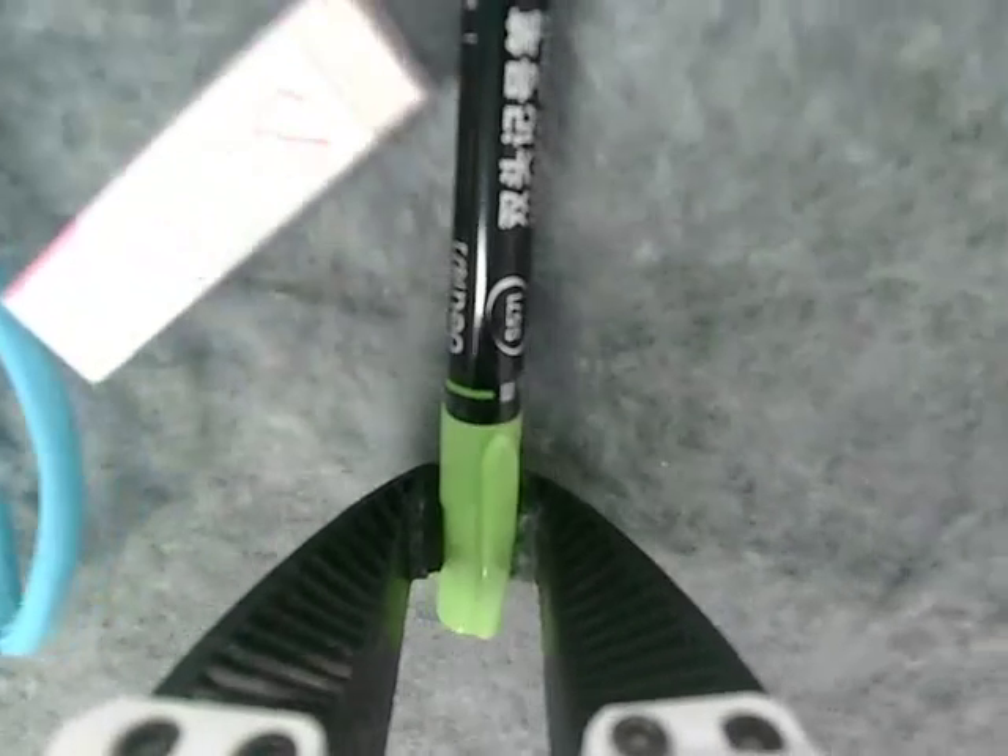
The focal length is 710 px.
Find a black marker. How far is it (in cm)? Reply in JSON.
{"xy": [487, 222], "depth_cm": 9.2}
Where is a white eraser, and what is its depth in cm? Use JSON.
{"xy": [211, 196], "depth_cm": 8.7}
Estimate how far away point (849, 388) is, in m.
0.108
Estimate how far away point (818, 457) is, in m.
0.113
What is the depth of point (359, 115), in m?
0.083
